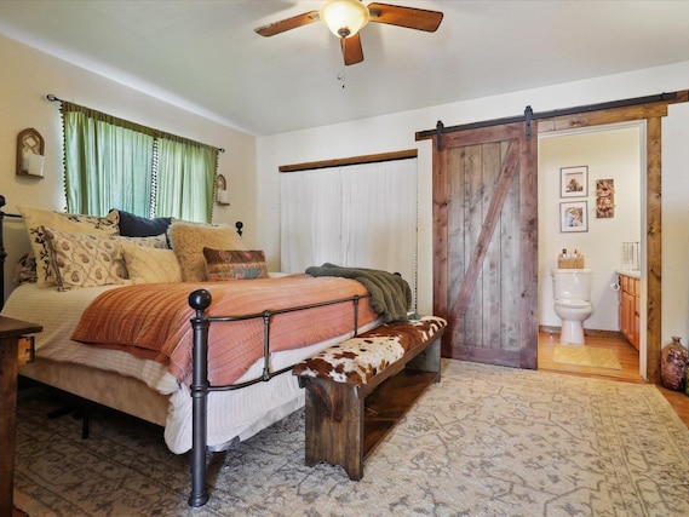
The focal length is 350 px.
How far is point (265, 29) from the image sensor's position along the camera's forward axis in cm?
202

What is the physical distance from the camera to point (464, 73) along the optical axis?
285cm

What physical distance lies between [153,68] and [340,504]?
3.29 m

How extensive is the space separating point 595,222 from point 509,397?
3.12 metres

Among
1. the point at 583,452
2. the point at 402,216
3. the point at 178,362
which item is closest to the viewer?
the point at 178,362

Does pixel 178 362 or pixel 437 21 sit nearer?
pixel 178 362

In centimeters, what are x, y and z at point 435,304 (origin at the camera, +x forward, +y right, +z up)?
(343, 90, -45)

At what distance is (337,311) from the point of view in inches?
81.9

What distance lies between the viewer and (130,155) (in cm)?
320

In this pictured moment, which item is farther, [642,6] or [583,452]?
[642,6]

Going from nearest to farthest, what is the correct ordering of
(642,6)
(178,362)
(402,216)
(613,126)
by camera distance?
(178,362) < (642,6) < (613,126) < (402,216)

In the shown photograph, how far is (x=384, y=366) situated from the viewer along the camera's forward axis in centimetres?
175

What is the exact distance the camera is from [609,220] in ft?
13.9

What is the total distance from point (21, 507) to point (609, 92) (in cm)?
429

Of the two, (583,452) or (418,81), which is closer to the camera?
(583,452)

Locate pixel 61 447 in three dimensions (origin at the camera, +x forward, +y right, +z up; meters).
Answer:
(1.79, -1.39, -0.93)

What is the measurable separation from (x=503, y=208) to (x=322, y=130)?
223 centimetres

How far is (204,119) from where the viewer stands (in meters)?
3.91

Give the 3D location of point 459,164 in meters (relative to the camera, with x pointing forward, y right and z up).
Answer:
(3.35, 1.11, 0.90)

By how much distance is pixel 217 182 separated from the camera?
405cm

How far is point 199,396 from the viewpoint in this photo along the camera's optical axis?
1.31 metres

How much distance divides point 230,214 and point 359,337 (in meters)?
2.80

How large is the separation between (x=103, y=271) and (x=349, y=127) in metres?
2.81
